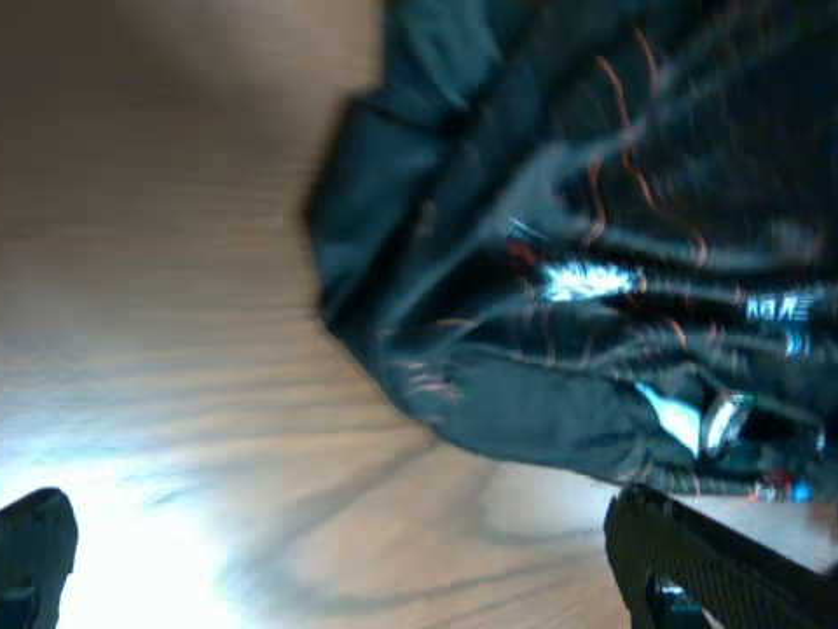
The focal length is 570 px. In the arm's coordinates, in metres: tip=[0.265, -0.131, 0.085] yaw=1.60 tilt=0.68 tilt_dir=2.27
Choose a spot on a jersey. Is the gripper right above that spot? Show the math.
Jersey: at (601, 262)
Where the gripper would land: (173, 406)
Error right in the picture ≈ 0.198 m
Error up in the picture ≈ 0.049 m
Picture right, in the arm's axes = (cos(yaw), sin(yaw)) = (cos(1.60), sin(1.60)) = (-0.029, 1.000)
Picture up, in the arm's axes = (-sin(yaw), cos(yaw)) = (-1.000, -0.029)
Move = error right · picture right + error up · picture up = 0.198 · (-0.029, 1.000) + 0.049 · (-1.000, -0.029) = (-0.055, 0.197) m
Target = tip + move = (0.265, -0.131) + (-0.055, 0.197) = (0.210, 0.066) m
Length of the move = √((-0.055)² + 0.197²) = 0.205 m
Lined up (within 0.02 m)? 0.205 ≥ 0.02, so no
